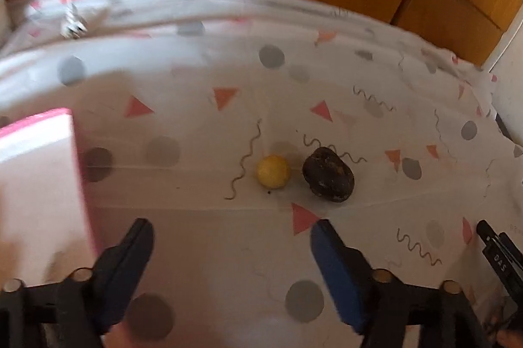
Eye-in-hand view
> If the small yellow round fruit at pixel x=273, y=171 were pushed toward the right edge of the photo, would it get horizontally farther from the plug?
yes
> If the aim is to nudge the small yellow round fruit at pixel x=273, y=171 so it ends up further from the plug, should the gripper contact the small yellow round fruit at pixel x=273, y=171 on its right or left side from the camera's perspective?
left
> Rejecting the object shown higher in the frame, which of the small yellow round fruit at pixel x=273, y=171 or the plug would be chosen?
the small yellow round fruit
